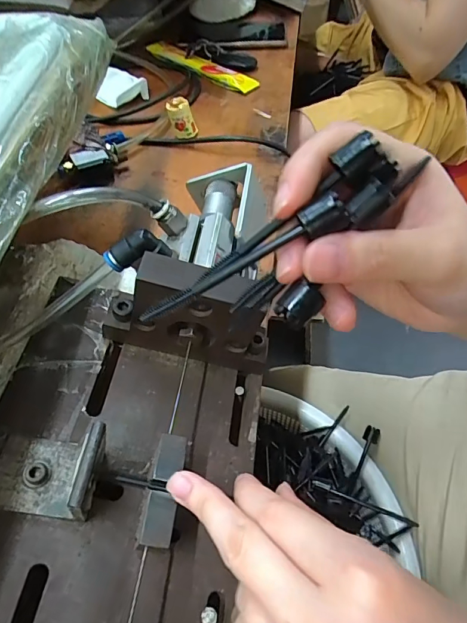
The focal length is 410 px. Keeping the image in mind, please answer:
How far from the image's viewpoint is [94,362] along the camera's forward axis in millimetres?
250

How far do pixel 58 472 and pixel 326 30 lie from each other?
44.53 inches

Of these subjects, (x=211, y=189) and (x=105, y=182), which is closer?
(x=211, y=189)

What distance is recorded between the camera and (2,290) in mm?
289

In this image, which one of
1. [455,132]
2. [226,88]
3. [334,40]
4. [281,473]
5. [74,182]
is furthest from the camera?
[334,40]

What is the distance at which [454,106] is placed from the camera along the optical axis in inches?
26.95

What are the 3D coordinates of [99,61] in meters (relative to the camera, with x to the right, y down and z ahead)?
(-0.102, -0.191, 0.313)

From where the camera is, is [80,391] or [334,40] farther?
[334,40]

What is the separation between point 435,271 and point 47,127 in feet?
0.738

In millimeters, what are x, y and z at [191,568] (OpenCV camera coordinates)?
(-21, 129, 205)

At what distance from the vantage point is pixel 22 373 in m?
0.236

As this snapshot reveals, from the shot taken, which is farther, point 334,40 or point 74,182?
point 334,40

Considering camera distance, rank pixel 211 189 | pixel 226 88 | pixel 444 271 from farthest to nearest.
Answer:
pixel 226 88 > pixel 211 189 > pixel 444 271

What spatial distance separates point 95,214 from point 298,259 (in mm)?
310

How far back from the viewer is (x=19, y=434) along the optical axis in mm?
217

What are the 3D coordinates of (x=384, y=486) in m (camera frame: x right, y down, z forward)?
(0.151, 0.174, 0.408)

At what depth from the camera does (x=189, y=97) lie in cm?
54.2

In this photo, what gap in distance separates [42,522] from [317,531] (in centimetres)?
13.6

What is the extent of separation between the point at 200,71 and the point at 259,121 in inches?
5.94

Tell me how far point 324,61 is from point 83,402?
1.020m

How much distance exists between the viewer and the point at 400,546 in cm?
37.5

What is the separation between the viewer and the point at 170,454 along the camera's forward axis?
20.3 cm

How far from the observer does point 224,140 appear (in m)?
0.457
